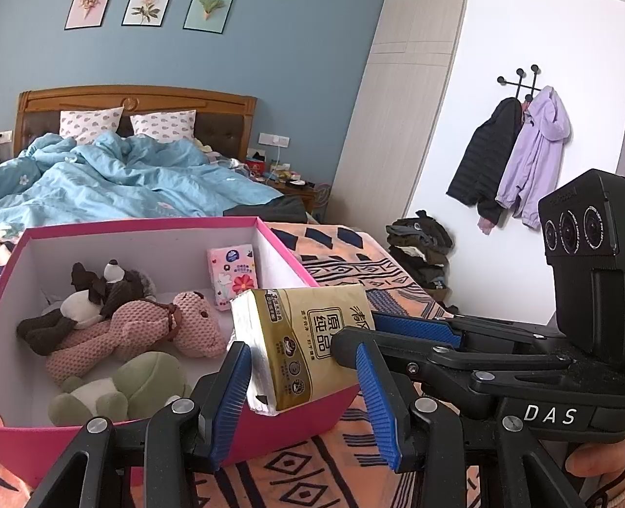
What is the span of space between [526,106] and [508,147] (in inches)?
11.32

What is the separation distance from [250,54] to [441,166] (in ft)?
5.073

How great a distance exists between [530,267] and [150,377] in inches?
63.58

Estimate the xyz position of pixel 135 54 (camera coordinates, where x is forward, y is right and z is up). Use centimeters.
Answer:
(144.6, -118.4, 138.3)

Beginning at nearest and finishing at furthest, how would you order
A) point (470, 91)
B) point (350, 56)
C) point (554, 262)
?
point (554, 262)
point (470, 91)
point (350, 56)

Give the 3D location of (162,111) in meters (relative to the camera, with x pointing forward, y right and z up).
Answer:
(1.677, -0.998, 0.974)

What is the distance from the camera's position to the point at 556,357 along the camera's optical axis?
0.297 feet

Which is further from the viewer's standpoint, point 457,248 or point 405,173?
point 405,173

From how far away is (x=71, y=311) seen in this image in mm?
219

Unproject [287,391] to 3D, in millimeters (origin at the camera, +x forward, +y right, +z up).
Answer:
(113, -10, -56)

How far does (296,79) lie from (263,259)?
7.122ft

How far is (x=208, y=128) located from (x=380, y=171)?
1.279 m

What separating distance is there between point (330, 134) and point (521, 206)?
168.5 centimetres

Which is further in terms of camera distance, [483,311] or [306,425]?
[483,311]

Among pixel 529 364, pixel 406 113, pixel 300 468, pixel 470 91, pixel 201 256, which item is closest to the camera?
pixel 529 364

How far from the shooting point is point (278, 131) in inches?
87.33

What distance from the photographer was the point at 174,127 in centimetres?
163.1

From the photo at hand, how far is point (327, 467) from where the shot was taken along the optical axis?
0.219 meters

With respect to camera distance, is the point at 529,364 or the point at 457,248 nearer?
the point at 529,364

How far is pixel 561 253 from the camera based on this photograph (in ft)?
0.429

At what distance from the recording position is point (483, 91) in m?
1.392

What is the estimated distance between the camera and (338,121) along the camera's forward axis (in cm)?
238.5

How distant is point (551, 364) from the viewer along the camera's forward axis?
3.46 inches
